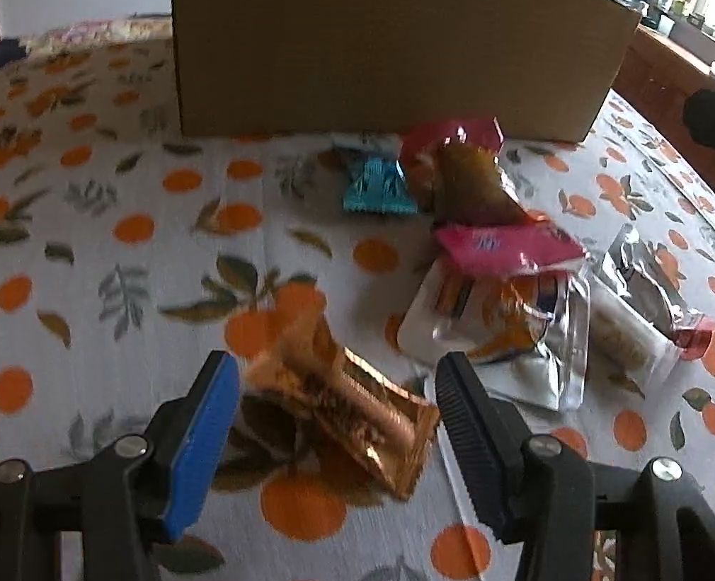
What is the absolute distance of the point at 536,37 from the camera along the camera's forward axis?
21.7cm

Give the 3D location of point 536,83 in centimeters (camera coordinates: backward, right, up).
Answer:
(-24.7, 12.1, 13.4)

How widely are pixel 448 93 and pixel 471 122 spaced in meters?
0.029

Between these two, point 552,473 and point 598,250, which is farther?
point 598,250

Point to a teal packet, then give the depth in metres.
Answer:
(374,188), 0.203 metres

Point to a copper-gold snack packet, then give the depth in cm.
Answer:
(342,404), 13.1 cm

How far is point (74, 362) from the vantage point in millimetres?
138

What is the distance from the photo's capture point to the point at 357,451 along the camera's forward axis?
0.129 m

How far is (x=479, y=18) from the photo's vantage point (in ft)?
0.658

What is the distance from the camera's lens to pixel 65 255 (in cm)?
16.5

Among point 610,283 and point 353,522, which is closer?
point 353,522

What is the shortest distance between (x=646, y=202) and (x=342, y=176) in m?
0.238

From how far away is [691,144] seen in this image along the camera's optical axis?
1044mm

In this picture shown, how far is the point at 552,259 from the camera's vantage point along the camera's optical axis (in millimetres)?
174

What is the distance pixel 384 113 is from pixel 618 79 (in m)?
1.549

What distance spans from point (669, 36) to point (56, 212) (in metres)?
1.988

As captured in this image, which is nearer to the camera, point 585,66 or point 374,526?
point 374,526

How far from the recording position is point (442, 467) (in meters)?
0.142

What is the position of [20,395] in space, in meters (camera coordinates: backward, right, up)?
(-0.124, -0.124, -0.043)
